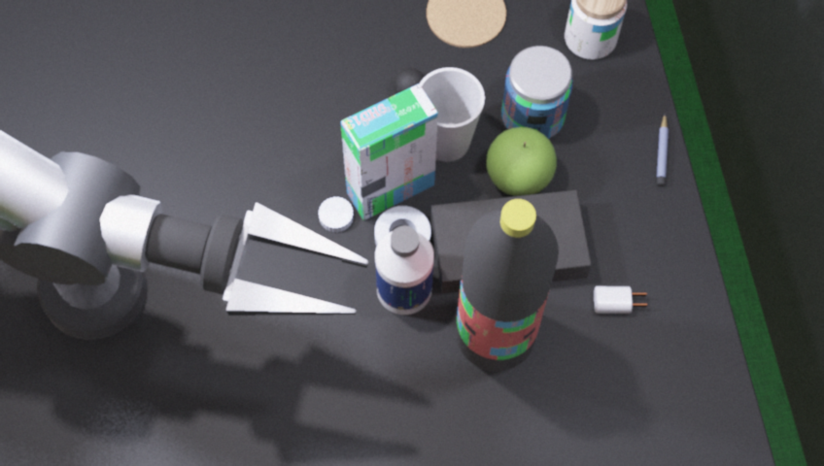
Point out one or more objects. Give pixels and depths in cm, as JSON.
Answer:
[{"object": "jar", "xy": [537, 90], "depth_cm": 144.5}, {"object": "box", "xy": [390, 150], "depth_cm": 137.0}]

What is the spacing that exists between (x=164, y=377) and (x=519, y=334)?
39.3 cm

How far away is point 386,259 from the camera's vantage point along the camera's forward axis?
135.1cm

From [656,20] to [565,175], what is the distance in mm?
1018

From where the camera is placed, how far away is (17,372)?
4.634 ft

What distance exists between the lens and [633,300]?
4.763ft

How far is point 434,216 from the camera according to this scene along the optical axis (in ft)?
4.76

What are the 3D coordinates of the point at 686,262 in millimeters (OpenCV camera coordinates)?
(310, 34, 1471)

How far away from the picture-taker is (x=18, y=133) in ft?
5.03

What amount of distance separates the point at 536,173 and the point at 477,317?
0.748 feet

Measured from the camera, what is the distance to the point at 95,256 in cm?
117.4

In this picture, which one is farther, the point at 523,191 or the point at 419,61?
the point at 419,61

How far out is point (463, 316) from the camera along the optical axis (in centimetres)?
133.3

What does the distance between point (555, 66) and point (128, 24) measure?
20.90 inches

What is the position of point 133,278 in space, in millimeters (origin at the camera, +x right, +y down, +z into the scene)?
(-304, 49, 1421)

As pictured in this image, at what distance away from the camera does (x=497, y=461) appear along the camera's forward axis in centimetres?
137.6

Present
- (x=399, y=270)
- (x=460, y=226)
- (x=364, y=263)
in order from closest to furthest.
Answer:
1. (x=364, y=263)
2. (x=399, y=270)
3. (x=460, y=226)

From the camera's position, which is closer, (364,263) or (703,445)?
(364,263)
